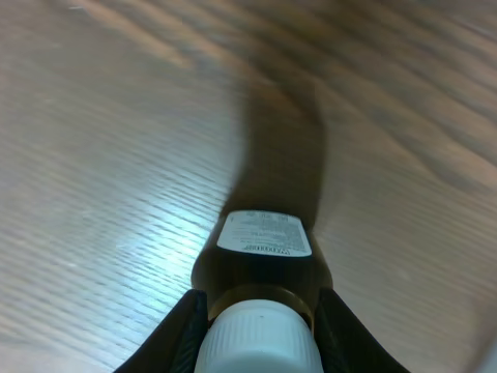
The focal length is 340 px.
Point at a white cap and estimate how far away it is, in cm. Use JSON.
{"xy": [259, 338], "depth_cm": 7.2}
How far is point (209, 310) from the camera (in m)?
0.094
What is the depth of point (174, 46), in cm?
16.3
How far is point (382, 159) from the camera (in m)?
0.174
